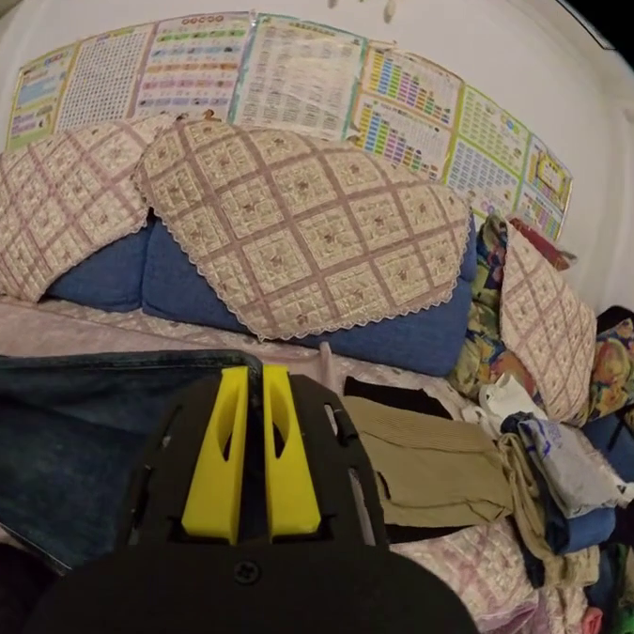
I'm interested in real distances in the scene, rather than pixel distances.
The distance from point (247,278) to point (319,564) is 33 inches.
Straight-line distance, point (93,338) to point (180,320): 13 inches.
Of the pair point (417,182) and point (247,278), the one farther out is point (417,182).
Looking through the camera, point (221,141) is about 33 inches away.
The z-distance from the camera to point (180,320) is 35 inches.
